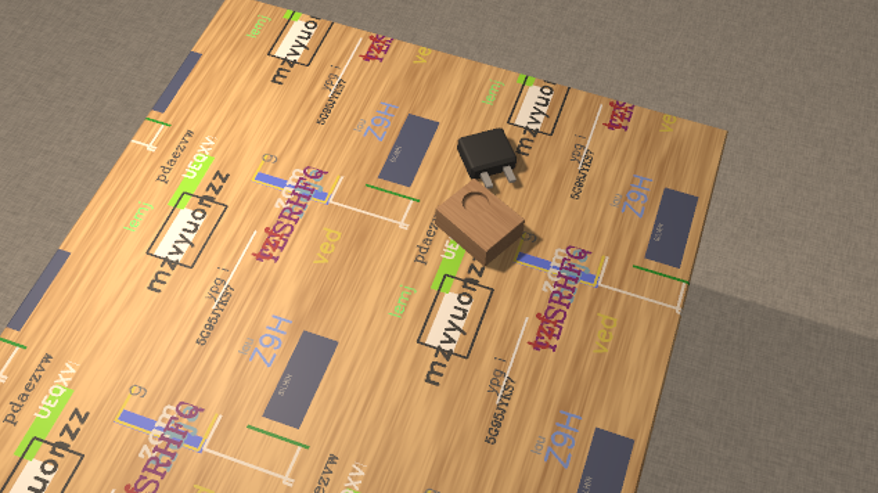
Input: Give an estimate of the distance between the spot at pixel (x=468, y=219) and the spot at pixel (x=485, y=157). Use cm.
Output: 7.5
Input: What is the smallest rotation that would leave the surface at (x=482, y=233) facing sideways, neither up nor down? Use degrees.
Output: 90
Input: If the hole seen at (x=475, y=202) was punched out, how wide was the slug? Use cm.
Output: 2.4
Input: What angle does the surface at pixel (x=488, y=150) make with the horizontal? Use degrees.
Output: 0
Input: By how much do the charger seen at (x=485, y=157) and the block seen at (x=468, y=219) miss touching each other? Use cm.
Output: 0.9
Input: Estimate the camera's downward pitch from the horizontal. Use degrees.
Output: 57
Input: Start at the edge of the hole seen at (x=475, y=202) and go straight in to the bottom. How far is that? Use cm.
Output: 0.5
